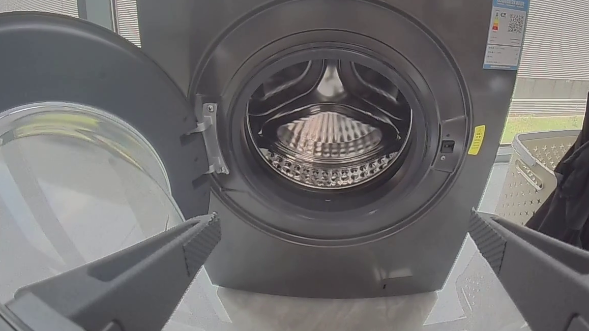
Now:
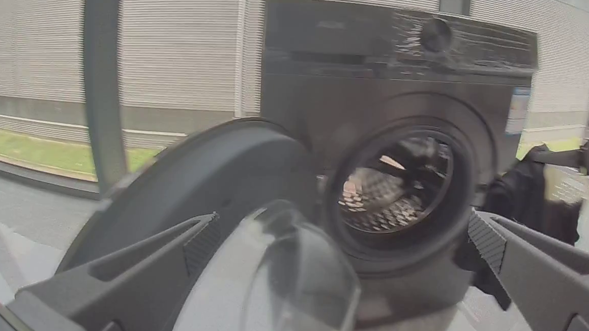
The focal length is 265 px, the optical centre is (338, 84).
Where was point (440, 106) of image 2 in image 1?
[358, 14]
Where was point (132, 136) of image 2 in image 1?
hidden
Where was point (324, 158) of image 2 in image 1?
[211, 82]
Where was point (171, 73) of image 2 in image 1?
hidden
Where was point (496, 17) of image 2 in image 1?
out of view
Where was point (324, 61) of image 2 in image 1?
out of view
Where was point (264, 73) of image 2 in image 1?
out of view
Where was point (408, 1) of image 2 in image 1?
out of view
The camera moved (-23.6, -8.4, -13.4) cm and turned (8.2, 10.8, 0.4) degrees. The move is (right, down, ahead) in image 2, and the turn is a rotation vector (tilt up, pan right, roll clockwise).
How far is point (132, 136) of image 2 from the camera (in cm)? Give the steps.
Same point in image 1: hidden, so can't triangulate
Depth ≈ 98.2 cm
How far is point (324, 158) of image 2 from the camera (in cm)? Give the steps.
Same point in image 1: (211, 82)
Lens distortion: too large to triangulate
Depth ≈ 47.0 cm
